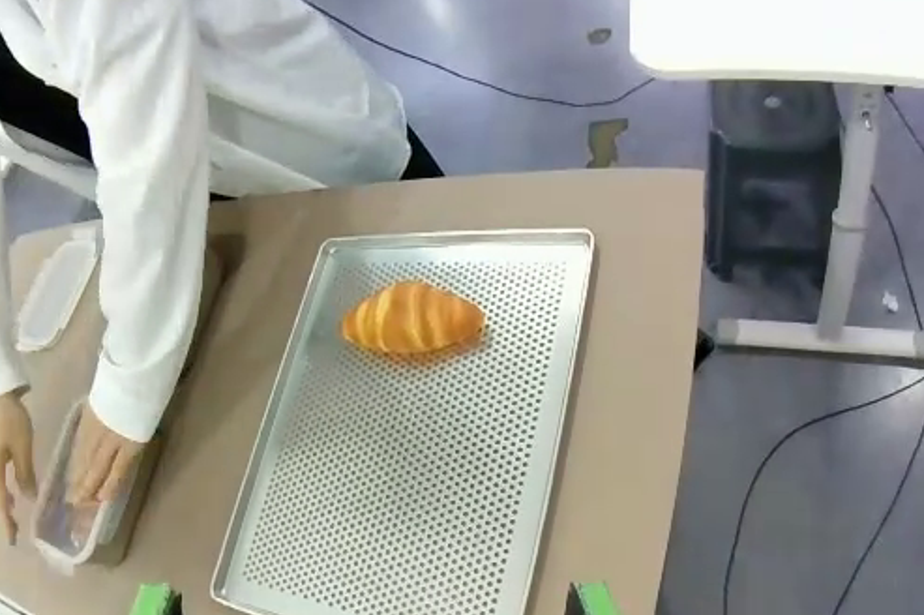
Operator: Confirm or deny: the golden croissant-shaped bread is wider than 2 inches. Yes or no?
Robot: yes
Operator: Tell me how far it is between the golden croissant-shaped bread at (x=413, y=319) and the tray at (x=413, y=501). Give it in inches. Roughly is fine. Don't use digits.
Robot: six inches
